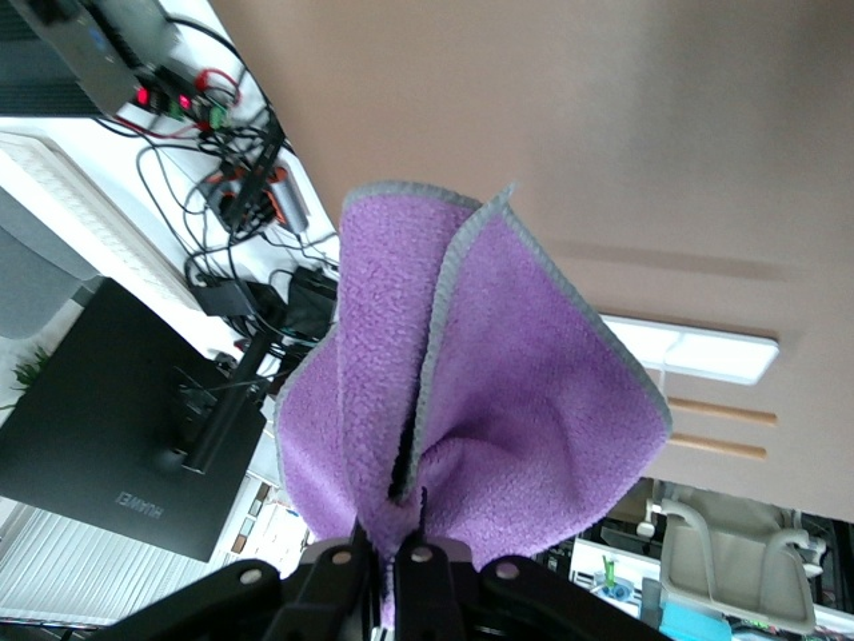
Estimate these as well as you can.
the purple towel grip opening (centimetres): 11.4
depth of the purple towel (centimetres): 15.2
